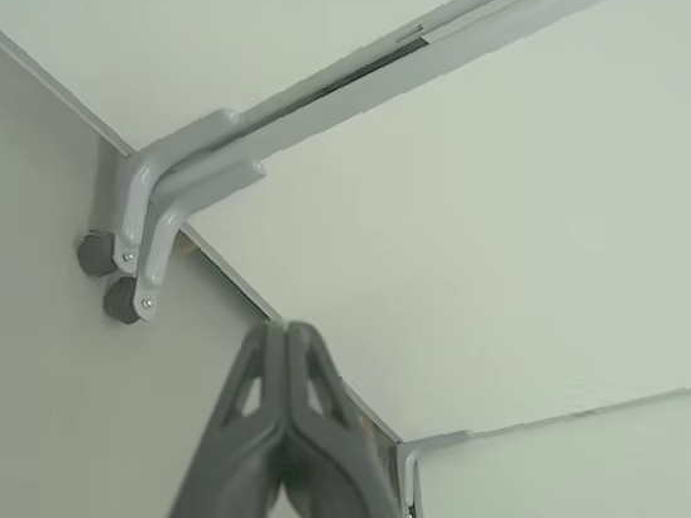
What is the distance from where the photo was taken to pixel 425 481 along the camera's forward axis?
4.633 feet

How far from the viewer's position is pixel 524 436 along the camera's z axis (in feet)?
4.509

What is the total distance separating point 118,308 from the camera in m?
0.841

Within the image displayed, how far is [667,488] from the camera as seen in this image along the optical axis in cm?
113.8
